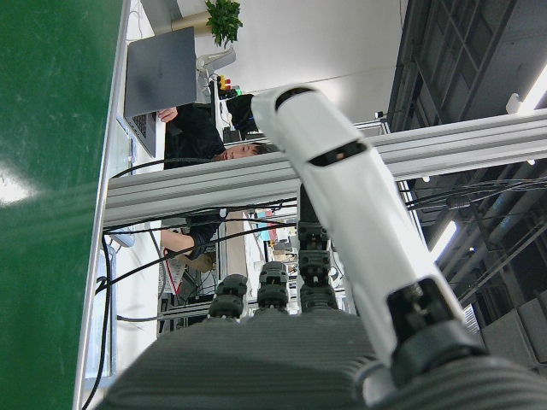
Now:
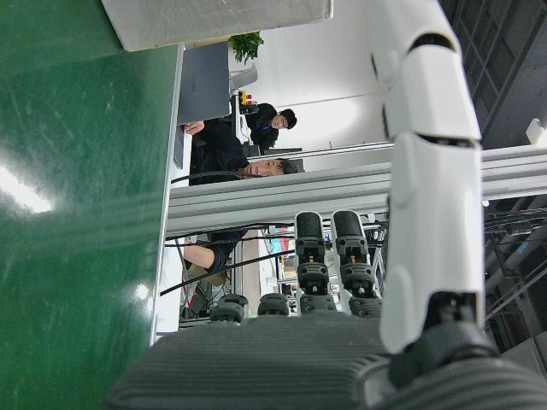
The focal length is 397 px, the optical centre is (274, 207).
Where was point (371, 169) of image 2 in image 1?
hidden
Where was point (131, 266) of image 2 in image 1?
[55, 253]
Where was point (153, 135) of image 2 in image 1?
[83, 125]
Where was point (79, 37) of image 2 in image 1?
out of view
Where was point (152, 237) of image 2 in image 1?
[83, 225]
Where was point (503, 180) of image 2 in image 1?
[443, 156]
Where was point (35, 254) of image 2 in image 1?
out of view
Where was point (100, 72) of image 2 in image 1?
[9, 66]
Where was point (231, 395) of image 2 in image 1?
on the gripper
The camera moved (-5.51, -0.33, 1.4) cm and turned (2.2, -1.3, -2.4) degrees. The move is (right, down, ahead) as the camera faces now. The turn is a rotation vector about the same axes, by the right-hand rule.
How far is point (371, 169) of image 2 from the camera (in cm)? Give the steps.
In image 1: hidden, so can't triangulate
Depth ~ 53.0 cm
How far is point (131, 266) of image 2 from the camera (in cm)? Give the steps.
In image 1: (55, 253)
Lens distortion: small
With the camera's turn undone = (55, 253) rotated by (-2.2, 1.3, 2.4) degrees = (64, 259)
Parallax in x = 64 - 131 = -67 px
Pixels from centre = 64 - 274 = -210 px
Depth = (focal length * move right - pixels from centre * move ahead) / parallax = (397 * (-5.51) - (-210) * 1.4) / (-67) = (-2187.47 - (-294)) / (-67) = -1893.47 / (-67) = 28.3 cm
